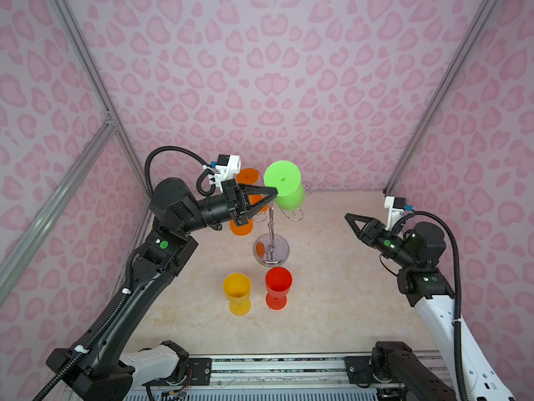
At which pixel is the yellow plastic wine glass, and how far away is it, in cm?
(237, 286), 80.8 cm
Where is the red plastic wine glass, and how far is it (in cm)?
(278, 280), 77.1 cm
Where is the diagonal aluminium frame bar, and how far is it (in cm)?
(86, 159), 77.9 cm
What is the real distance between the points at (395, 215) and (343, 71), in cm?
54.2
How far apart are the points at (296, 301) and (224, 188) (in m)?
0.594
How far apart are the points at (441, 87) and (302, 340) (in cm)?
98.4
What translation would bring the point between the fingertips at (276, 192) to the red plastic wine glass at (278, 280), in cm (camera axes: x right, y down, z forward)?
2.9, 25.0, 26.7
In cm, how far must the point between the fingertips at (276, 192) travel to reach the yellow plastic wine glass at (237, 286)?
42.4
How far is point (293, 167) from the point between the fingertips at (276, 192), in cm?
6.0
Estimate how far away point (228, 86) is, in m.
0.896
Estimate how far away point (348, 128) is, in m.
1.011
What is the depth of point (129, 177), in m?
1.096
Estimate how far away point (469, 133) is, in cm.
80.7
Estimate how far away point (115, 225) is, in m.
0.996
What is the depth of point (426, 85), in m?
0.885
